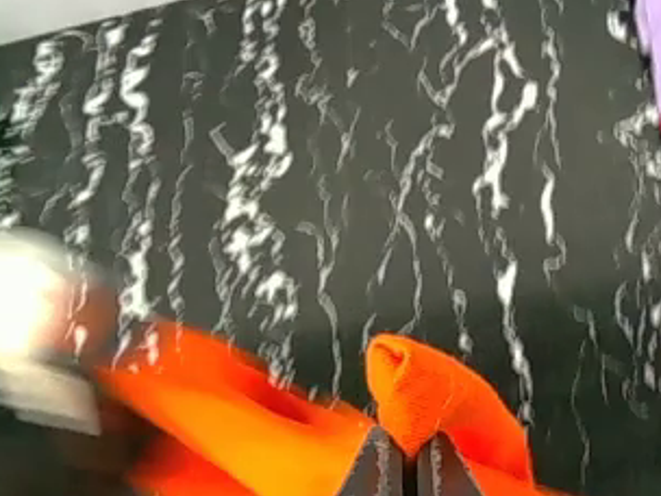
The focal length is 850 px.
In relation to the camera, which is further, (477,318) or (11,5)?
(11,5)

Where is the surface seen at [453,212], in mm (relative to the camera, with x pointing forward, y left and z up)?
(670, -97, 27)

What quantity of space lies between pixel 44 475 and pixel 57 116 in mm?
577

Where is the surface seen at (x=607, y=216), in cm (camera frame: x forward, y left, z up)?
(62.2, -20.6, 2.3)

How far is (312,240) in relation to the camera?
708 millimetres

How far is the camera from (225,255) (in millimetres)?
733

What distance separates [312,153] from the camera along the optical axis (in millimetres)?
743

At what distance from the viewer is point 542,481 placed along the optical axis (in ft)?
1.84

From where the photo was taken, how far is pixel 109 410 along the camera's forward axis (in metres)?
0.35

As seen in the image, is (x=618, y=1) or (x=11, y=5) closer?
(x=618, y=1)

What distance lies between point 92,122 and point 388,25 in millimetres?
297

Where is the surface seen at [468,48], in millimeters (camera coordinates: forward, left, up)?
(727, -117, 166)

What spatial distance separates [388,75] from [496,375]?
28.7cm

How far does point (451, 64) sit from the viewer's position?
72.8 centimetres

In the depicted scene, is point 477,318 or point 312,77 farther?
point 312,77

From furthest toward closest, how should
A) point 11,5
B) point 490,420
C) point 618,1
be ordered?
point 11,5 → point 618,1 → point 490,420

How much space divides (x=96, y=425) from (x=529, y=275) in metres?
0.37

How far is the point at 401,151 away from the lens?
2.334ft

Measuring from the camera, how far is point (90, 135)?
0.84m

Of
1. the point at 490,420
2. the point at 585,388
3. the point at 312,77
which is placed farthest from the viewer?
the point at 312,77

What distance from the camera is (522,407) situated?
0.59 meters

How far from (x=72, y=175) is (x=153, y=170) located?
0.287 ft

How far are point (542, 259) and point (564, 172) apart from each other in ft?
0.24
